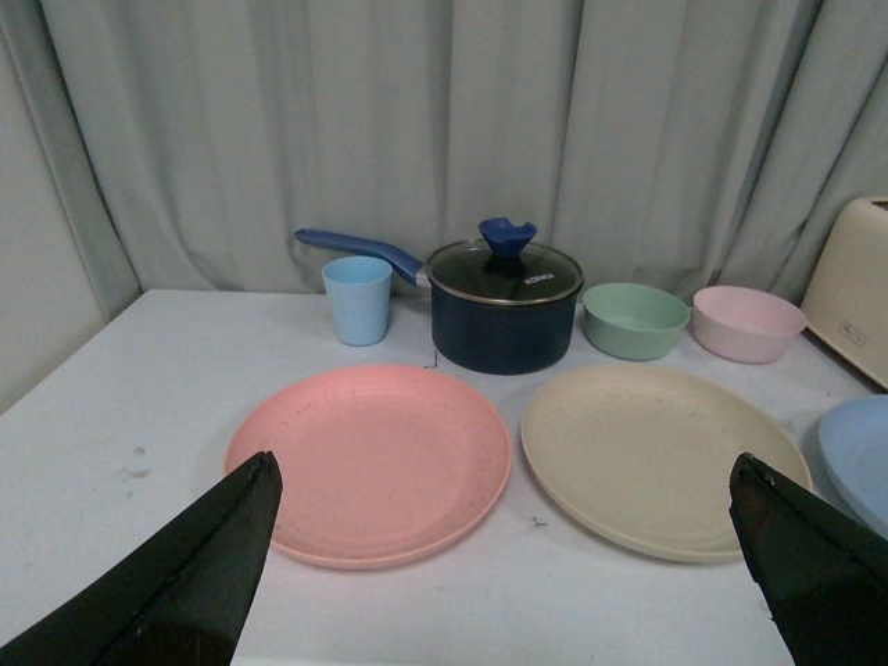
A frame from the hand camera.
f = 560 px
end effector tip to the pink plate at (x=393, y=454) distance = 14.9 inches
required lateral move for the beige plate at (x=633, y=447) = right
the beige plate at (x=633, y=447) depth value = 18.9 inches
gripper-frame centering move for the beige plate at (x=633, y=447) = 6.2 inches right, 9.9 inches down
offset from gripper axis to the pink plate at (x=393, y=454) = 2.0 inches left, 9.8 inches down
